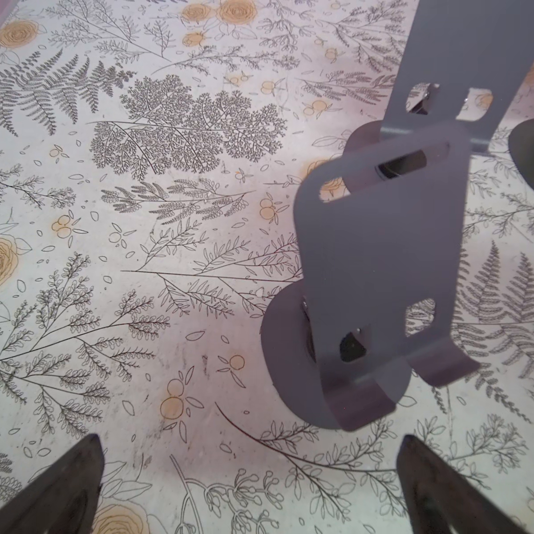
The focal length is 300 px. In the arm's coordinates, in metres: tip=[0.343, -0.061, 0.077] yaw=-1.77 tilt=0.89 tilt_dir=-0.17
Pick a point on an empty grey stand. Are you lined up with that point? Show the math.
Empty grey stand: at (377, 278)
Spot straight below the gripper: (253, 442)
Gap right in the picture ≈ 0.043 m
Gap up in the picture ≈ 0.049 m
Picture right, in the arm's axes = (cos(yaw), sin(yaw)) = (cos(-1.77), sin(-1.77)) = (-0.198, -0.980)
Picture up, in the arm's axes = (-sin(yaw), cos(yaw)) = (0.980, -0.198)
Move = gap right × picture right + gap up × picture up = 0.043 × (-0.198, -0.980) + 0.049 × (0.980, -0.198) = (0.040, -0.052) m
Goal = tip + move = (0.343, -0.061) + (0.040, -0.052) = (0.383, -0.113) m
Length of the move = √(0.040² + (-0.052)²) = 0.066 m
Lined up (within 0.02 m)? 0.066 ≥ 0.02, so no
